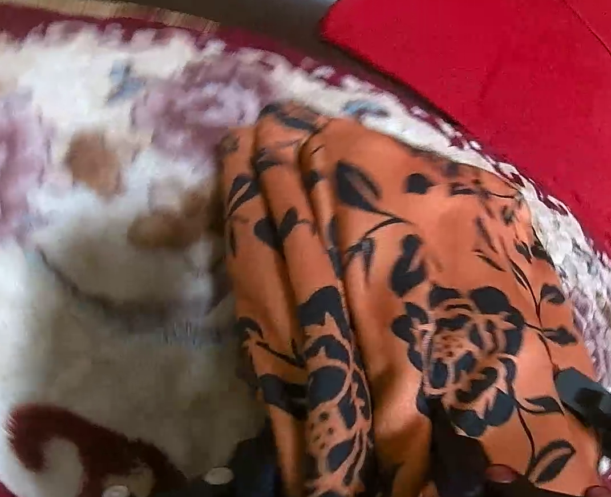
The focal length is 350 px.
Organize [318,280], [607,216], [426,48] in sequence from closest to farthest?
[318,280] < [426,48] < [607,216]

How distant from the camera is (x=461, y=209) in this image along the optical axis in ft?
0.487

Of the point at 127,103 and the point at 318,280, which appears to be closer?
the point at 318,280

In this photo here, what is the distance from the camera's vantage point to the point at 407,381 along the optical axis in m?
0.092

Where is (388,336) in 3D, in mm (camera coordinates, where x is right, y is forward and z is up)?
(25, 102, -26)

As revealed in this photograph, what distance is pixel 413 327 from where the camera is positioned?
10.4 centimetres

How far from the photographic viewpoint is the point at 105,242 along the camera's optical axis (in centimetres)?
13.4

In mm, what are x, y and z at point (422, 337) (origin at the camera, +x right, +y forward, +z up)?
(36, 103, -27)

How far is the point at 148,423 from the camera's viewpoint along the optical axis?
4.16 inches

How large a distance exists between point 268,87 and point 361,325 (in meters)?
0.201

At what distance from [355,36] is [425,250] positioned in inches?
12.89

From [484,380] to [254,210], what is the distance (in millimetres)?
100

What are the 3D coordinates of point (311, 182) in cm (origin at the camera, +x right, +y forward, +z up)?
(0.2, 13.3, 2.5)

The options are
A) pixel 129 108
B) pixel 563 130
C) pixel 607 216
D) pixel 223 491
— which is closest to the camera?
pixel 223 491

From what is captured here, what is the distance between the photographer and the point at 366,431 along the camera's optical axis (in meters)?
0.085

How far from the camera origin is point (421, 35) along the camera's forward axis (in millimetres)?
353

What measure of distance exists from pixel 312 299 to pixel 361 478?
5.3 centimetres

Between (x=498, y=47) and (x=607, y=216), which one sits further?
(x=607, y=216)

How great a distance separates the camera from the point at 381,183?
13.7cm

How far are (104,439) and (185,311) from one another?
59 millimetres

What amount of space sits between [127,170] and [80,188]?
2.6 centimetres

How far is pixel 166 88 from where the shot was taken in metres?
0.205

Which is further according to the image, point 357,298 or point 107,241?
point 107,241
